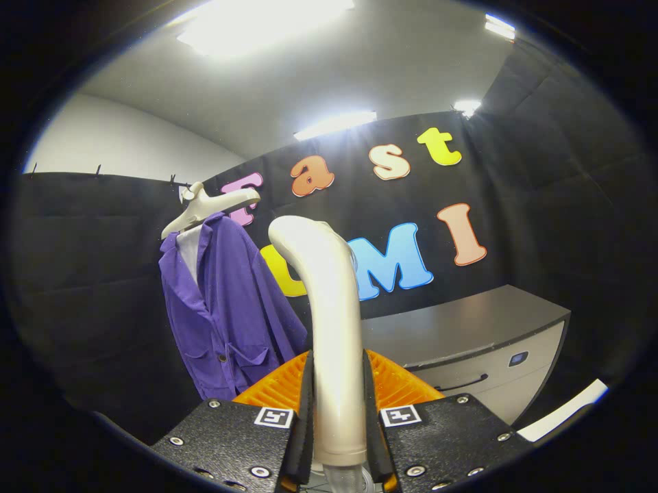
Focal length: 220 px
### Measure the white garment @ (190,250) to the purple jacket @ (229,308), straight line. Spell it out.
two hundred seventeen millimetres

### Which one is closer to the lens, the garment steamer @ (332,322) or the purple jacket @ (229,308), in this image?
the garment steamer

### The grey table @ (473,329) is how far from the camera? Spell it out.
three hundred eighty-six millimetres

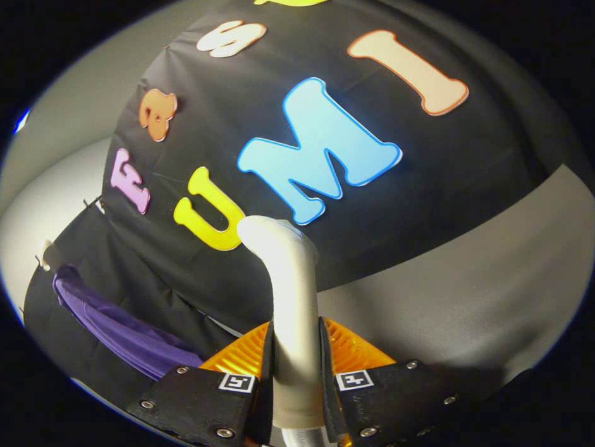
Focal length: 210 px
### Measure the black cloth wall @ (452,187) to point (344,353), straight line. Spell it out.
four hundred eighty-seven millimetres

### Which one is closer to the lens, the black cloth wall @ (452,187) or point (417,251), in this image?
the black cloth wall @ (452,187)

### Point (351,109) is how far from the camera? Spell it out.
three hundred seventy-seven millimetres

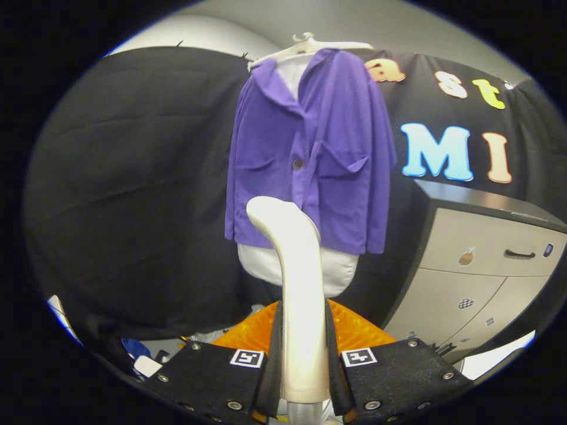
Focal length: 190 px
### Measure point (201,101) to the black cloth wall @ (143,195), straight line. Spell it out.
six hundred twenty millimetres

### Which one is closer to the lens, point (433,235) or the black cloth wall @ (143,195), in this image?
point (433,235)

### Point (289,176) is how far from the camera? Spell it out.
three hundred eighty-one millimetres

